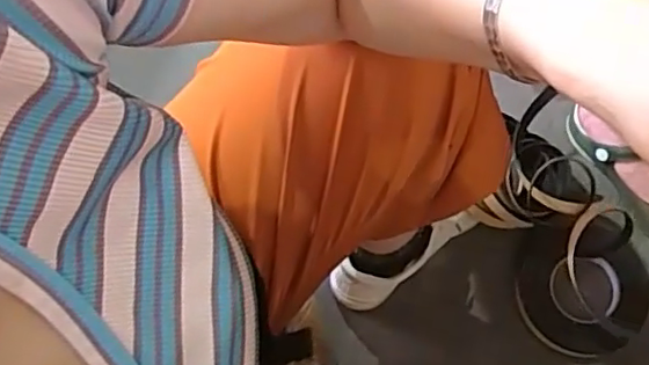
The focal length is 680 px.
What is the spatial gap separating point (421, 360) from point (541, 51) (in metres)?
0.588

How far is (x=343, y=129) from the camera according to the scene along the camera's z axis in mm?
432

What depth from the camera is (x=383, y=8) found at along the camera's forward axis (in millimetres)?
309

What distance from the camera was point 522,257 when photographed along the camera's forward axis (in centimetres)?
76.3

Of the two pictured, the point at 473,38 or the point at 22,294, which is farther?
the point at 473,38

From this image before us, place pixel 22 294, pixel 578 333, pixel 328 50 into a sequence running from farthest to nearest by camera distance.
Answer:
pixel 578 333
pixel 328 50
pixel 22 294

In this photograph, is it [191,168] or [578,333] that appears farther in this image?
[578,333]

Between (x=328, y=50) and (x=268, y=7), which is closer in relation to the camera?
(x=268, y=7)

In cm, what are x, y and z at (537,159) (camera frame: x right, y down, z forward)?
(24.5, -2.7, 76.4)

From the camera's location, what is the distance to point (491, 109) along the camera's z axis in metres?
0.540

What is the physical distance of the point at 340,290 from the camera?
731 millimetres

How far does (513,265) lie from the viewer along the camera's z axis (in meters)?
0.764

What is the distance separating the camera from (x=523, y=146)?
769 mm

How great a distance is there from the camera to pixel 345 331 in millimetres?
761

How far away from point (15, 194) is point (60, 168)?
1.5 cm

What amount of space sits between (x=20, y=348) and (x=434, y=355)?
578 millimetres

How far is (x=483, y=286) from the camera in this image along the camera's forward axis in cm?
76.7

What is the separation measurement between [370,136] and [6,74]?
0.259 metres

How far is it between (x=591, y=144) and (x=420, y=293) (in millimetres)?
266

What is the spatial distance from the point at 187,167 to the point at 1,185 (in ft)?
0.267

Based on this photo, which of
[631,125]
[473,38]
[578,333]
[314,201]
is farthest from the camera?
[578,333]

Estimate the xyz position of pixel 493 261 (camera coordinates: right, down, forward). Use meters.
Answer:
(0.195, 0.091, 0.770)

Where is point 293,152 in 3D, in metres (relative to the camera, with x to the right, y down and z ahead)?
(-0.018, -0.019, 0.442)
